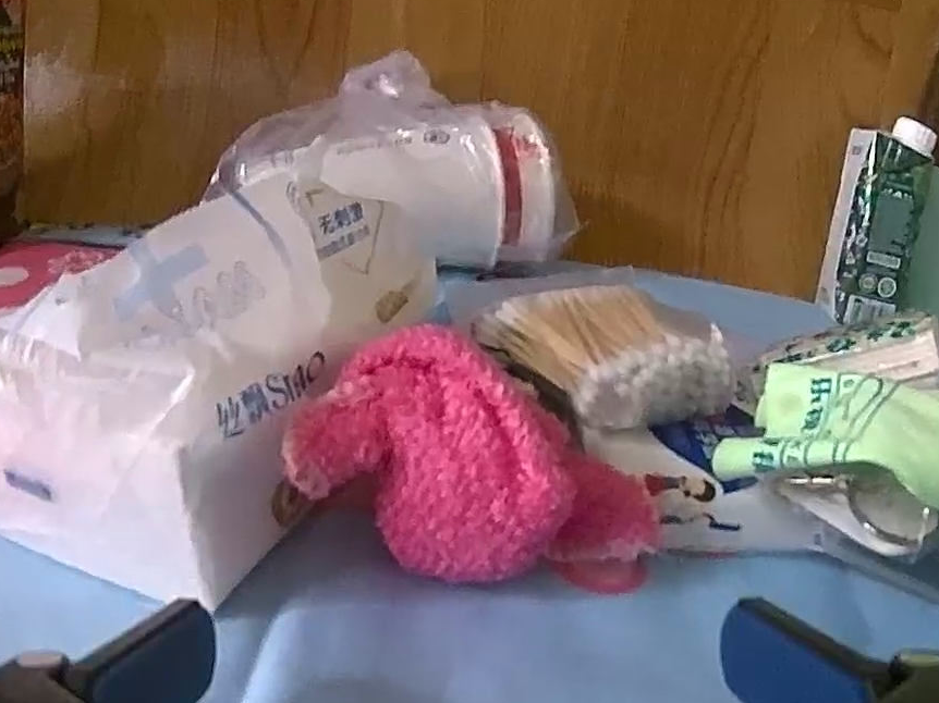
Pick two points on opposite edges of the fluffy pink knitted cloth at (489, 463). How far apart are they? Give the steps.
Real size ≈ 4.9 cm
Edge pixels: (403, 566), (539, 405)
Apparent size = √((539 − 403)² + (566 − 405)²) = 211 px
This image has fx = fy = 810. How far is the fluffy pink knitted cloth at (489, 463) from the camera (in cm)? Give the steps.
Depth = focal length × real size / apparent size = 810 × 4.9 / 211 = 18.8 cm
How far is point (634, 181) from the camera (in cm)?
48.3
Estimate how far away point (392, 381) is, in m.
0.185
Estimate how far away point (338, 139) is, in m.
0.370
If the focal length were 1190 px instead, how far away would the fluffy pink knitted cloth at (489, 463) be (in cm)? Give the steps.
Depth = focal length × real size / apparent size = 1190 × 4.9 / 211 = 27.6 cm
